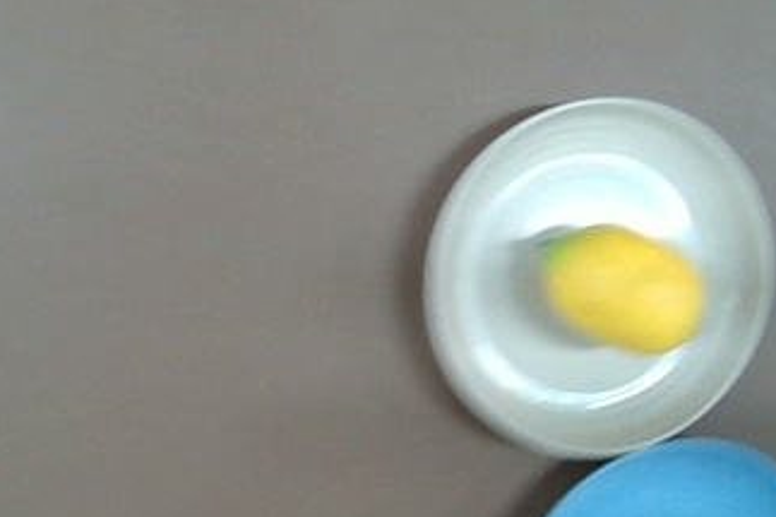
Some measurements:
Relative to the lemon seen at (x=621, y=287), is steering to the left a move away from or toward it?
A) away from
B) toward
A)
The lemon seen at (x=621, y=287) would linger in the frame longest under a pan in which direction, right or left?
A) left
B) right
B)
